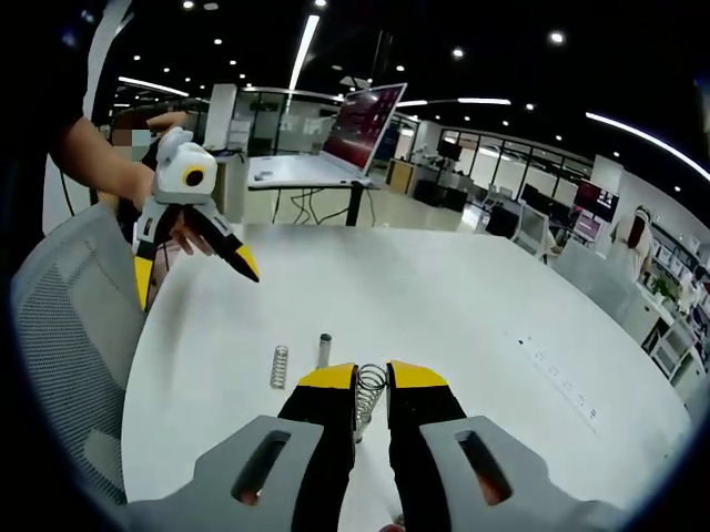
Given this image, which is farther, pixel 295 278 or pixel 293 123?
pixel 293 123

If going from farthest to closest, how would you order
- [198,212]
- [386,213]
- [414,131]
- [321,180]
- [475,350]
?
[414,131]
[386,213]
[321,180]
[475,350]
[198,212]

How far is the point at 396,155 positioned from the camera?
562.9cm

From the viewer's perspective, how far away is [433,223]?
3835mm

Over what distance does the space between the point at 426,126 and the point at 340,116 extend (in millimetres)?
6002

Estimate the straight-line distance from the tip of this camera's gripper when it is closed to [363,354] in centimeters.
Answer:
16.4

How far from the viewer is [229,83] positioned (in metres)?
3.649

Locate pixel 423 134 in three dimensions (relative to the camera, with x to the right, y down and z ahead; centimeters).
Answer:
(156.5, -340.3, 551.1)

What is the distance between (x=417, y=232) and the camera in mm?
743

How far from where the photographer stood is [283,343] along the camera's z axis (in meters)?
0.267

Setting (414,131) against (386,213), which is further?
(414,131)

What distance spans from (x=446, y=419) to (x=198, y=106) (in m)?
6.668

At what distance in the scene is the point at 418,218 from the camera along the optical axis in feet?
12.624

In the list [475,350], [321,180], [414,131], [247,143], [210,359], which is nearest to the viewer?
[210,359]

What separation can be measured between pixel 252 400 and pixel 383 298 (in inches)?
10.32

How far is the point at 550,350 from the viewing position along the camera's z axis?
325 mm

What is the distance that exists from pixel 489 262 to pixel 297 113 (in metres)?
5.859

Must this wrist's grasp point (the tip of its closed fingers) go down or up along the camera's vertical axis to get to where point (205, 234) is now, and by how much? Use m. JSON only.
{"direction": "up", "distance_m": 0.097}

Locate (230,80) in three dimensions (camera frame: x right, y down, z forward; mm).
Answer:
(-3246, -4392, 3692)

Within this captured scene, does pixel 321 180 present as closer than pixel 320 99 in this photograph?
Yes

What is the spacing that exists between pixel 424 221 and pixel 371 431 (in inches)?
151.88

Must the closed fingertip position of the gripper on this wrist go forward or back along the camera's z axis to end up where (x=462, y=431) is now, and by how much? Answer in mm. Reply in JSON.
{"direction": "back", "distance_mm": 75}

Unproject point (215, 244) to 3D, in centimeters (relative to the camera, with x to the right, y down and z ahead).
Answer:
(-18.5, -2.2, 25.1)

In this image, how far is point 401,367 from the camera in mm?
99

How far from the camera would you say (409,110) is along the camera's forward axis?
5.287m

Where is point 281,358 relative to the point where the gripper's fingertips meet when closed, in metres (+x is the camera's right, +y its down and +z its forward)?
(-0.098, 0.047, 0.112)

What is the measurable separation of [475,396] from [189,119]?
262.88 inches
